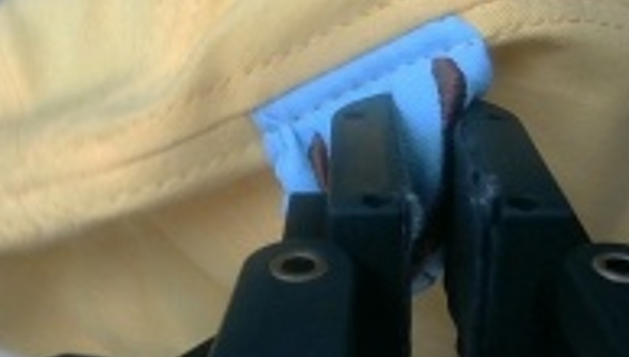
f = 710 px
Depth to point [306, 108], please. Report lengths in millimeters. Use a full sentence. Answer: The camera sees point [306, 108] at a depth of 104 mm.
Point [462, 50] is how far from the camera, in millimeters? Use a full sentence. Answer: From the viewpoint of this photo, point [462, 50] is 95 mm away.
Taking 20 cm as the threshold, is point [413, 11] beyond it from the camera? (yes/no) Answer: no
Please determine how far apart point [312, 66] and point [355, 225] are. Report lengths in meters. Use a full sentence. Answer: The 3D distance between point [312, 66] and point [355, 225] comes to 0.035 m.
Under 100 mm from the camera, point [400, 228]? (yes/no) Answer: yes
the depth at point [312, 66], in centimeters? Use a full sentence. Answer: From the lens, point [312, 66] is about 10.3 cm away.
